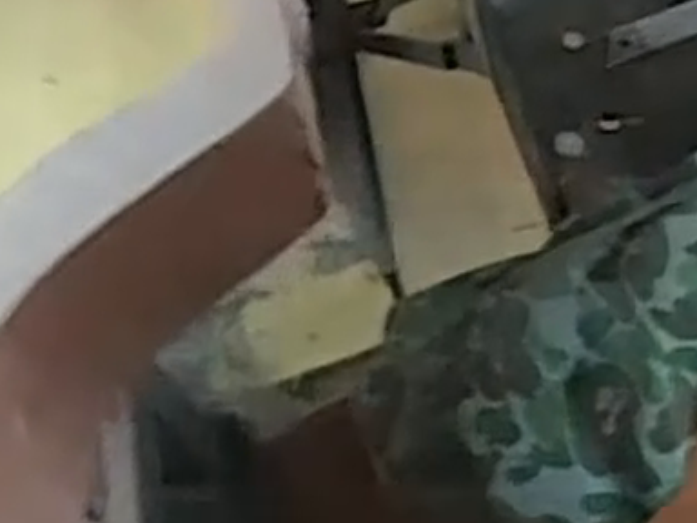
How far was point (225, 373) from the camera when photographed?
136.2 centimetres

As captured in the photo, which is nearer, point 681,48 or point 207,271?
point 207,271

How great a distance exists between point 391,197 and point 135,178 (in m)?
0.923

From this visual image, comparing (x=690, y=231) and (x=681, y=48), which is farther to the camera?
(x=681, y=48)

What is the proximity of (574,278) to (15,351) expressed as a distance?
22.0 cm

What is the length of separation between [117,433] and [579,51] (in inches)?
11.72

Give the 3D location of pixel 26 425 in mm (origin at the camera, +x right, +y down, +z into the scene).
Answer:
(-113, 58, 525)

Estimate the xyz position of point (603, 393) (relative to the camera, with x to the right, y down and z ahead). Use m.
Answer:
(0.099, 0.051, 0.547)

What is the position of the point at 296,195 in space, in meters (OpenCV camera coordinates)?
(-0.021, -0.027, 0.589)

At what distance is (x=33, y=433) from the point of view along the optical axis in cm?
53.2

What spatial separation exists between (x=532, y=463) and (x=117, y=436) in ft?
0.583

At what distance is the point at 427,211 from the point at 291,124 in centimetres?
89.1

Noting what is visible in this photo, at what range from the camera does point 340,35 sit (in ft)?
4.374

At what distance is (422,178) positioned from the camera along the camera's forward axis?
1424mm

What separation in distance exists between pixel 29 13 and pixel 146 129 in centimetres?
14.9

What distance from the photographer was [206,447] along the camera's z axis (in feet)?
3.626

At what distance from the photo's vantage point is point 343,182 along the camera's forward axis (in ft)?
4.661

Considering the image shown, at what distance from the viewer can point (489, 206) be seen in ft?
4.654

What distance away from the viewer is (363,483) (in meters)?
0.579

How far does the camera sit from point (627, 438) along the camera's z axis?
0.541 meters
